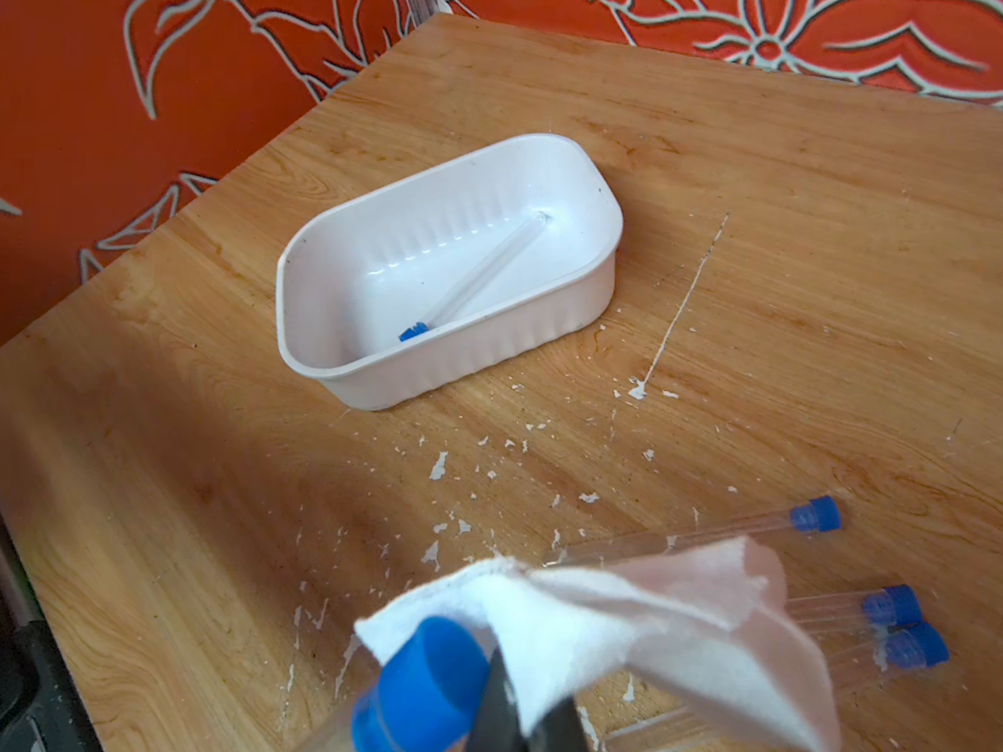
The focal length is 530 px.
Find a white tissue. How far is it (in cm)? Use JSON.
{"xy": [688, 649], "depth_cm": 9.2}
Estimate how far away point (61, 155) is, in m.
0.562
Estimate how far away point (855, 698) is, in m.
0.244
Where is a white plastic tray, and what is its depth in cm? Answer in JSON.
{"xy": [376, 255], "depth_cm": 46.5}
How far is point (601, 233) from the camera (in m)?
0.400
